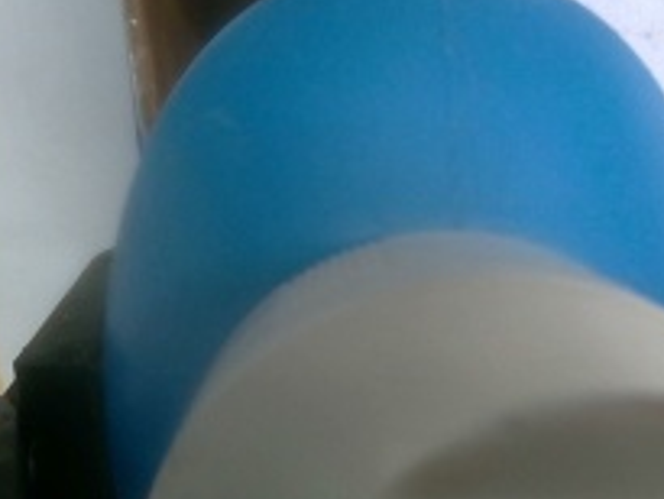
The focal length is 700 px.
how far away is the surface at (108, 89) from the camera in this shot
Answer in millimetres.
349

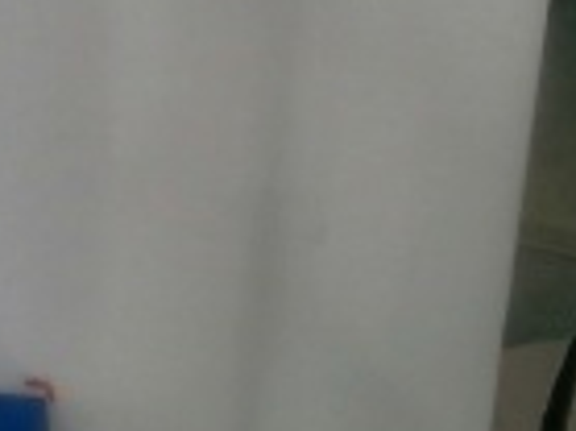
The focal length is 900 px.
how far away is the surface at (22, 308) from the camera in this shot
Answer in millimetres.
278

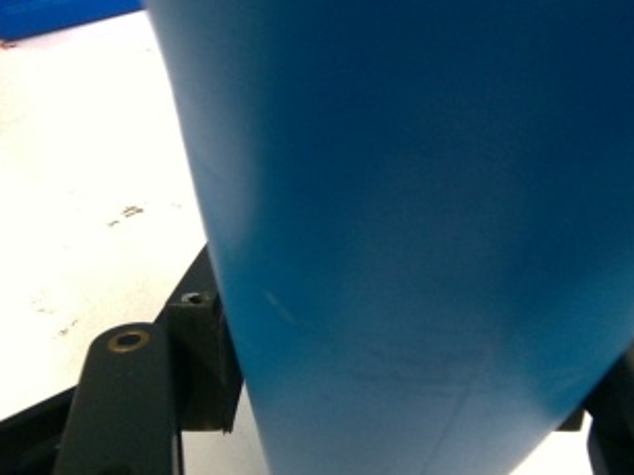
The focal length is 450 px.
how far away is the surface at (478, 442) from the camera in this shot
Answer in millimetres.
73

